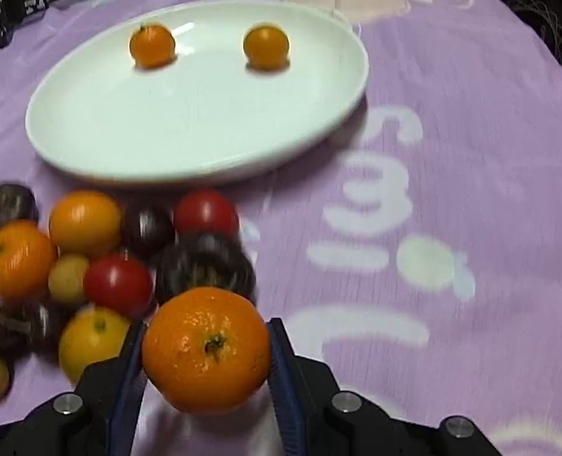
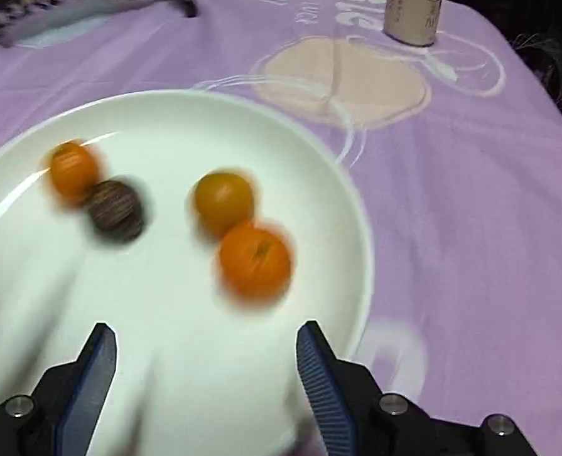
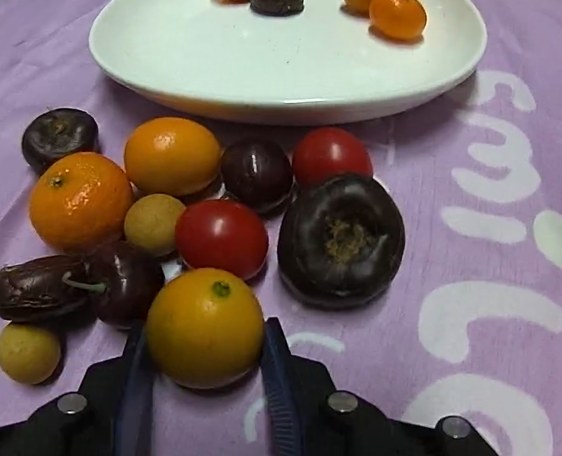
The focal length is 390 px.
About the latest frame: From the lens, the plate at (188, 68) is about 8.3 inches away.
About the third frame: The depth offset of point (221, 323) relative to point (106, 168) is -1.6 inches.
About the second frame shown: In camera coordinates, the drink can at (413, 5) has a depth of 13.9 inches.
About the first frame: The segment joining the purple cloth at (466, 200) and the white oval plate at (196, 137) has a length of 6.7 inches.
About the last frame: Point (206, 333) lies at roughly 3.9 inches from the camera.
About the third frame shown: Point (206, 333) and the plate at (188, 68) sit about 6.7 inches from each other.
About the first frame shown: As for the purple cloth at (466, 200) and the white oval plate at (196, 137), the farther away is the white oval plate.
